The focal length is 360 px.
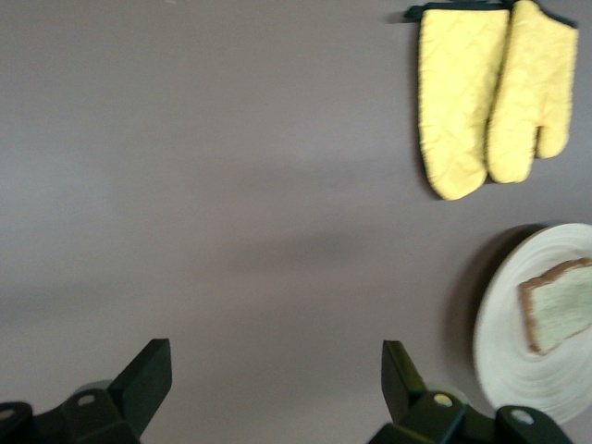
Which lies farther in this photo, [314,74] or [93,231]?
[314,74]

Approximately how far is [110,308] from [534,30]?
1.939 feet

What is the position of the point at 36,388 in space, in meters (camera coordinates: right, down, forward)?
(-0.251, 0.155, 0.341)

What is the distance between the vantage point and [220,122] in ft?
1.208

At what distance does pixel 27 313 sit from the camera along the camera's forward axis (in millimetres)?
331

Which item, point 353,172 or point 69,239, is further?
point 353,172

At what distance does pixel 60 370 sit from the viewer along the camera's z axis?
0.346 m

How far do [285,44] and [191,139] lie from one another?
0.142 m

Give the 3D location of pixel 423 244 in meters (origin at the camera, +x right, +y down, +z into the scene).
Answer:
(0.162, 0.024, 0.468)

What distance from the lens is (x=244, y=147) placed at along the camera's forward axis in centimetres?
37.9

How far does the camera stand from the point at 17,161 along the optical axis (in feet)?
1.036

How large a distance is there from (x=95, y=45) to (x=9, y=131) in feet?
0.352

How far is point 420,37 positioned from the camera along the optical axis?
416 millimetres

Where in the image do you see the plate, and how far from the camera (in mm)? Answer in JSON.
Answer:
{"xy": [519, 389], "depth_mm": 562}

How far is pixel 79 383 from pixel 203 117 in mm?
294

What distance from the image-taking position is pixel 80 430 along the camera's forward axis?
8.9 cm

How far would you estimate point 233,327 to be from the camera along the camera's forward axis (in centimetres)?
39.8

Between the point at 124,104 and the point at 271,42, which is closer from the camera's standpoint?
the point at 124,104
